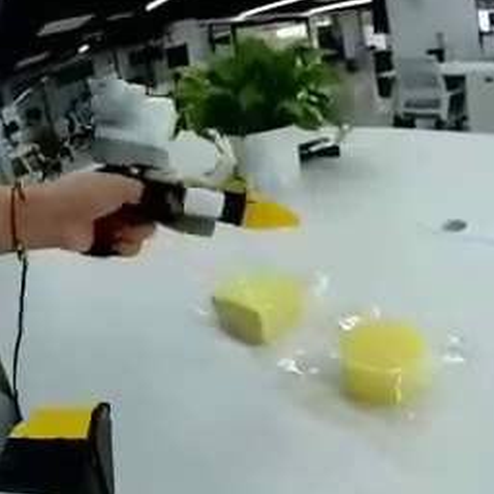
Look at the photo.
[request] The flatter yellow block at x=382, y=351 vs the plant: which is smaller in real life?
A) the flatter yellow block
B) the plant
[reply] A
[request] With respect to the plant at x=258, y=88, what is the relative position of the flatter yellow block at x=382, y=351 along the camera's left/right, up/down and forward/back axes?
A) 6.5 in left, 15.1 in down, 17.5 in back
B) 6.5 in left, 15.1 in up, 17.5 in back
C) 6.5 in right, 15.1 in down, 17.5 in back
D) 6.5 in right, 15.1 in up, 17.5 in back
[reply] C
